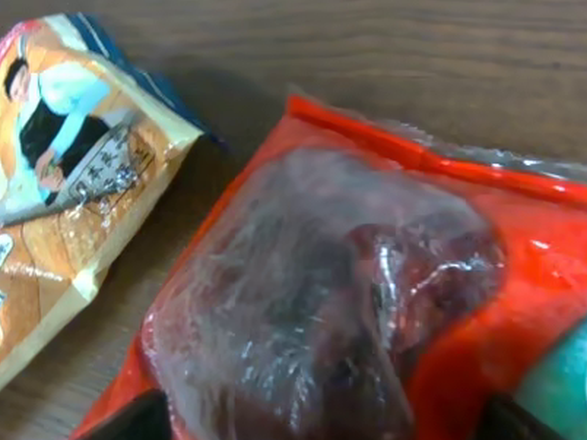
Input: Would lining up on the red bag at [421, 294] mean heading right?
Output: yes
